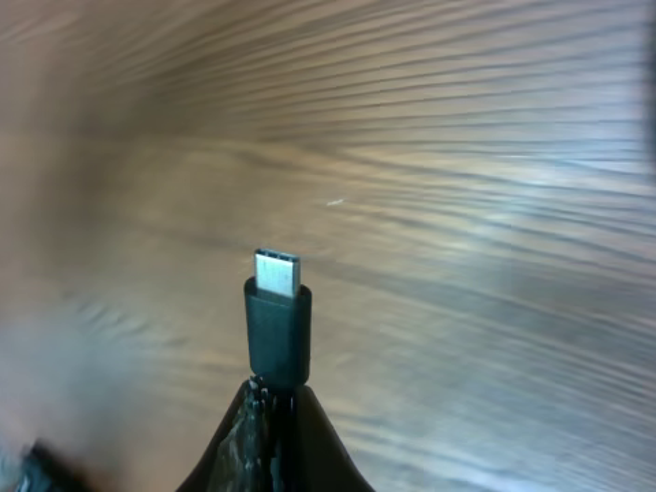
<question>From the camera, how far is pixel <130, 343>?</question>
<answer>0.397 metres</answer>
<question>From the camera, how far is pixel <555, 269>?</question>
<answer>0.228 metres</answer>
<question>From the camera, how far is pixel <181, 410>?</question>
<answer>0.369 metres</answer>
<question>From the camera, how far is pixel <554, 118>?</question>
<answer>0.223 metres</answer>
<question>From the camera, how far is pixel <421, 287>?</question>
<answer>0.261 metres</answer>
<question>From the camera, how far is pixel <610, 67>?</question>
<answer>0.211 metres</answer>
